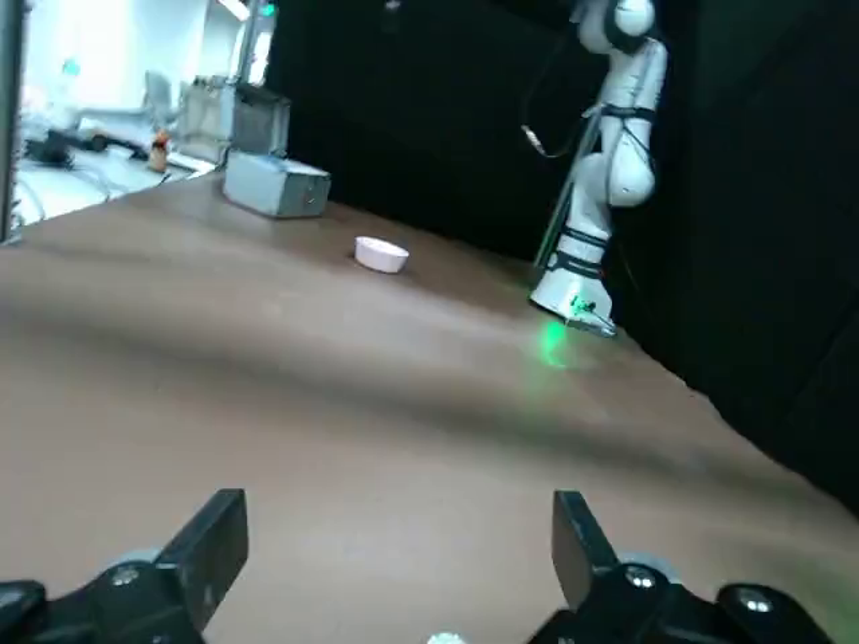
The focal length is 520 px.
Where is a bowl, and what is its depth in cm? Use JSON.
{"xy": [380, 255], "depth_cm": 111.4}
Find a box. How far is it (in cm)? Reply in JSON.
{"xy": [282, 188], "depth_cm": 124.0}
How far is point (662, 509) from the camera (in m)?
0.566
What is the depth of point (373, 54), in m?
1.675
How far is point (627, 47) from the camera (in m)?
1.091
